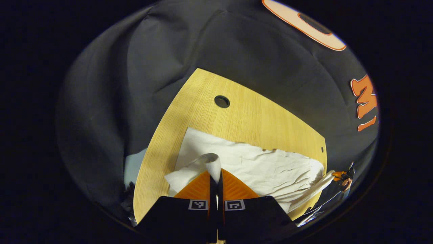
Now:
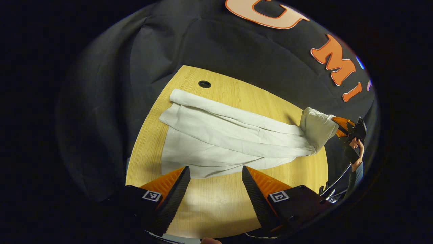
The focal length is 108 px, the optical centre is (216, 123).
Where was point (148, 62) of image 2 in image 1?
[151, 64]
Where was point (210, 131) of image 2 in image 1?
hidden
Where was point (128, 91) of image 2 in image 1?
[128, 98]
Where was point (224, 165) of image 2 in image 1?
hidden
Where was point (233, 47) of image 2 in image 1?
[266, 57]
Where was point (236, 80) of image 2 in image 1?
[259, 96]
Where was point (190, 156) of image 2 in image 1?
hidden
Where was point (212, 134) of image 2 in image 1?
hidden
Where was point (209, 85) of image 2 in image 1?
[227, 103]
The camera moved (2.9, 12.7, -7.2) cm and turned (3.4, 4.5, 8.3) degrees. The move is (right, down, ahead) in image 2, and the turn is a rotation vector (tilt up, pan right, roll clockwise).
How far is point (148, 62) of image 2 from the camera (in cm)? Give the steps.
Same point in image 1: (151, 64)
Lens distortion: too large to triangulate
Depth by eye ≈ 31.6 cm
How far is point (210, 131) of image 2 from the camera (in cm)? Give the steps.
Same point in image 1: hidden, so can't triangulate
Depth by eye ≈ 31.2 cm
